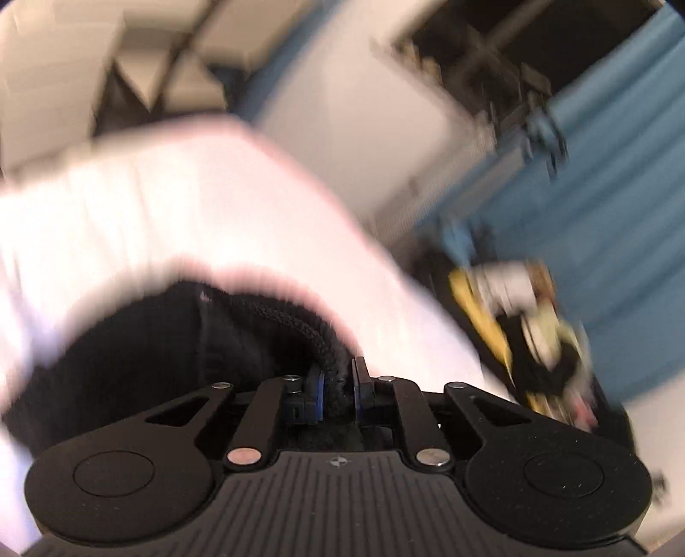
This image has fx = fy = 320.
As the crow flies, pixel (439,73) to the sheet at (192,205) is 54.3 inches.
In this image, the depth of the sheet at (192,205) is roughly 11.2 inches.
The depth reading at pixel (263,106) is 56.6 inches.
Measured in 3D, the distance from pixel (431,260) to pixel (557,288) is 29.2 inches.
